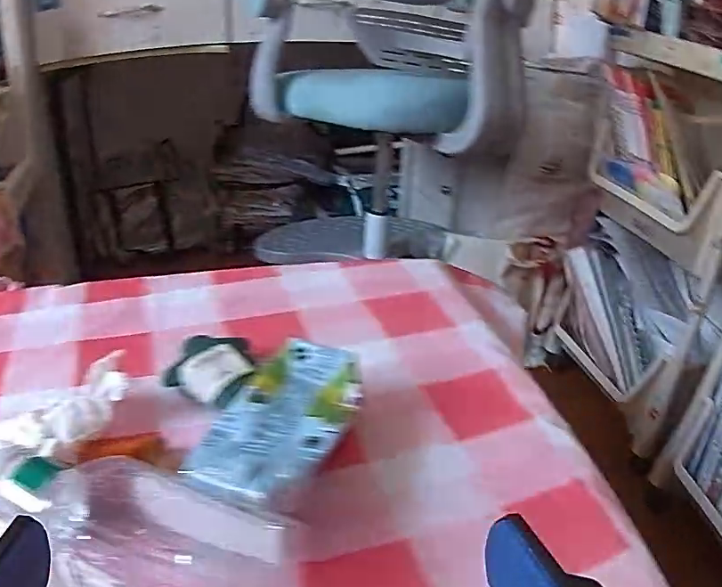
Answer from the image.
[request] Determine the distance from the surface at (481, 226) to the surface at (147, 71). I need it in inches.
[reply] About 41.6 inches.
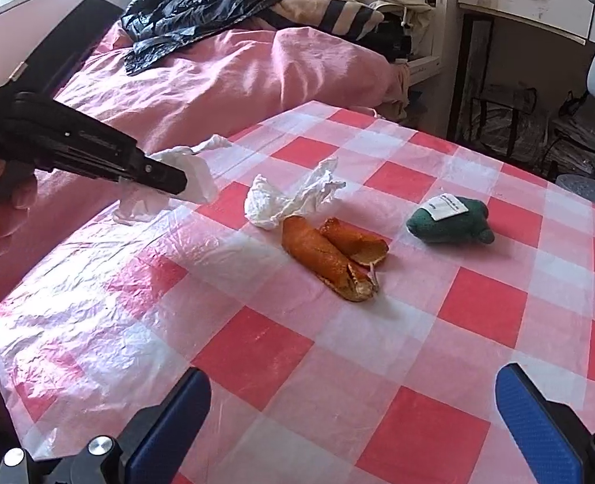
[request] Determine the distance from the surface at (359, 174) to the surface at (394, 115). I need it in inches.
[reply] About 18.2 inches.
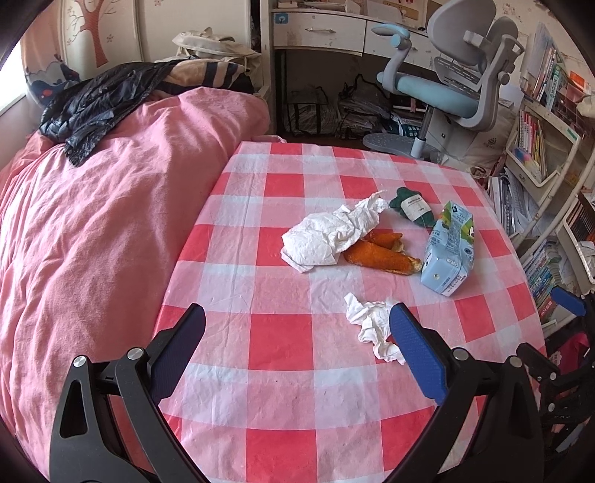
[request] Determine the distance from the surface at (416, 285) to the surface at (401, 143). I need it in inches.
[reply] About 36.1 inches.
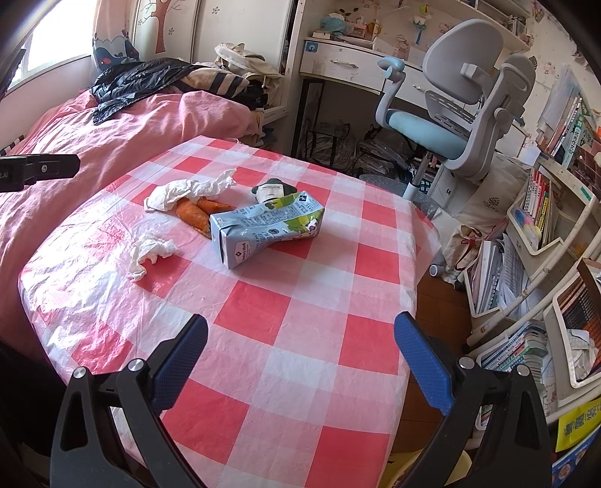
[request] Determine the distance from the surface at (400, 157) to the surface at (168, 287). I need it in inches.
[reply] About 56.9 inches.
